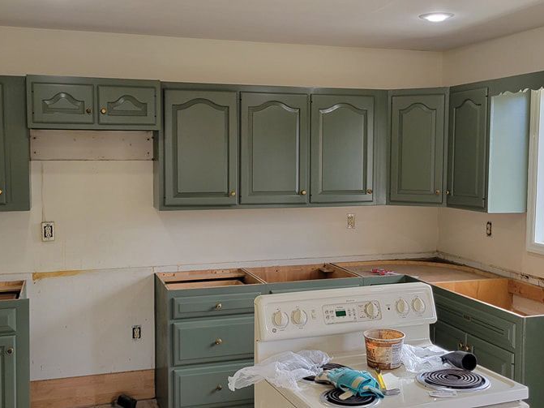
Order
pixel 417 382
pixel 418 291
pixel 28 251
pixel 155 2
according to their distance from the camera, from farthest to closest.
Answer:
pixel 28 251 → pixel 155 2 → pixel 418 291 → pixel 417 382

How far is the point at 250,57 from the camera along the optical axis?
4468mm

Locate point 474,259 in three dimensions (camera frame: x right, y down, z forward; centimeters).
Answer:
(143, 39, 456)

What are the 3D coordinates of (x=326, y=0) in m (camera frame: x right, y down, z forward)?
(0.27, -1.02, 3.26)

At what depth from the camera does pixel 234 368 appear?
397 cm

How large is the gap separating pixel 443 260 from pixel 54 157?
285 centimetres

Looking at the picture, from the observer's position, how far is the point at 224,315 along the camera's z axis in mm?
3959

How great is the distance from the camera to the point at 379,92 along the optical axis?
4.39 m

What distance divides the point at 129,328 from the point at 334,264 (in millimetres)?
1467

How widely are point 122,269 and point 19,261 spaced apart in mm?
632

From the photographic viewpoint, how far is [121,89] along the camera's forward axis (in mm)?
3904

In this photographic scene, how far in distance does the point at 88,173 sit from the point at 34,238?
52cm

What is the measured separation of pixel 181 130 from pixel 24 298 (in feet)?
4.34

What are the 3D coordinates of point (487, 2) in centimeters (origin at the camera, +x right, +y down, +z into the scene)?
(109, -102, 328)

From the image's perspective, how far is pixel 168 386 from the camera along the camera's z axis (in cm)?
391

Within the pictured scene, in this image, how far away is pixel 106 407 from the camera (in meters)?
4.28

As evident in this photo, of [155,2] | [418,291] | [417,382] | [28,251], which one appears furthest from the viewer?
[28,251]

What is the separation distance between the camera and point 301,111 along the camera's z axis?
425 cm

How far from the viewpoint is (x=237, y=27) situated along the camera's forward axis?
3.98 meters

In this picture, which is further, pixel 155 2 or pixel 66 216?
pixel 66 216

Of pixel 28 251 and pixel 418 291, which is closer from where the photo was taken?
pixel 418 291

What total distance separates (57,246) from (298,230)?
1.63 meters

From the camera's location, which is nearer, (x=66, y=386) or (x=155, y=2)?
(x=155, y=2)
